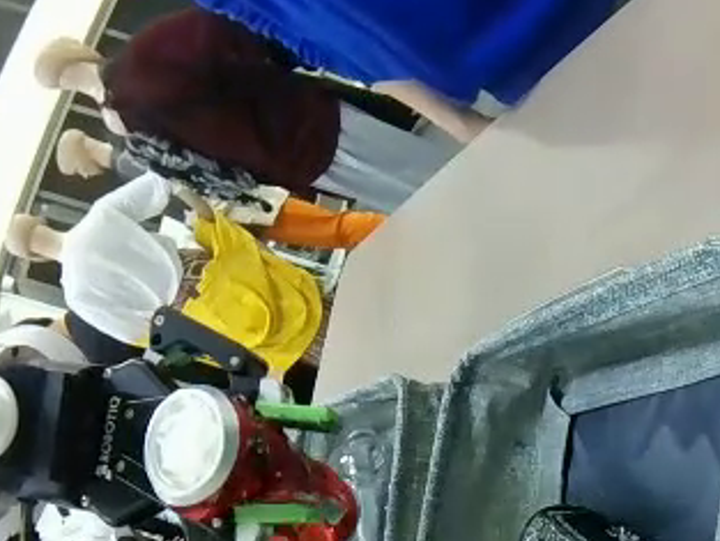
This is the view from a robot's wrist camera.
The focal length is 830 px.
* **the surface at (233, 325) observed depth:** 2.70 metres
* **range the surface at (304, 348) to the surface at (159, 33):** 1.15 metres
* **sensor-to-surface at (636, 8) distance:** 0.63 metres
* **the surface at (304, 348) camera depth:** 2.79 metres
